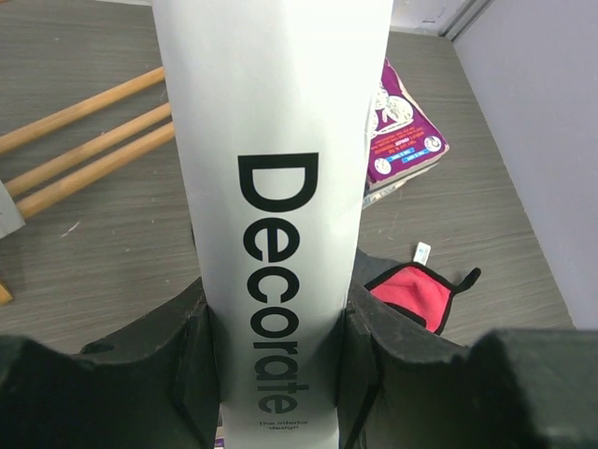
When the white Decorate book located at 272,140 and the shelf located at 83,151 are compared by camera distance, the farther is the shelf.
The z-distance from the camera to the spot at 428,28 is 78.7cm.
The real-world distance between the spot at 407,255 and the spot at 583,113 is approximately 34.7cm.
